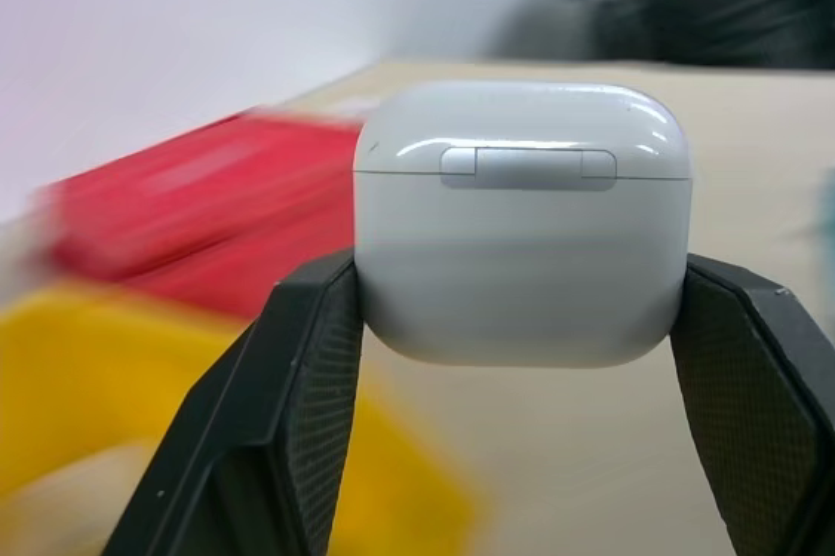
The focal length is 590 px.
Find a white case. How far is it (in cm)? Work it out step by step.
Location: (524, 223)
Edge pixels: (355, 224), (688, 224)
Apparent size = 688 - 355 = 333 px
Real size ≈ 5.0 cm
Depth = focal length × real size / apparent size = 590 × 5.0 / 333 = 8.9 cm
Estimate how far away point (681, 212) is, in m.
0.087
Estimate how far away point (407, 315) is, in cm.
9.1
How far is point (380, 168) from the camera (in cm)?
8.7
